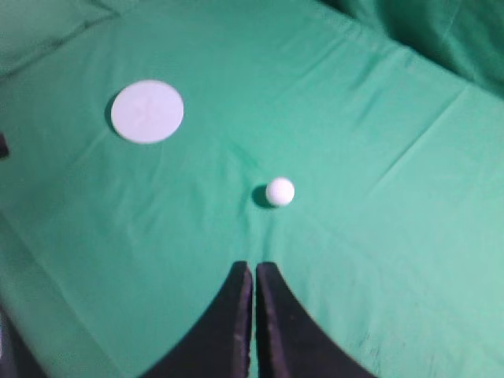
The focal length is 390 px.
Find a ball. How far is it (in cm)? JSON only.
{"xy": [280, 188], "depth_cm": 54.5}
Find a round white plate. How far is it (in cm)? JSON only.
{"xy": [147, 108], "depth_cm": 67.1}
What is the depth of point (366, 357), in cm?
46.8
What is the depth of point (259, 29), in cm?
76.4
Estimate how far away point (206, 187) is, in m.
0.595
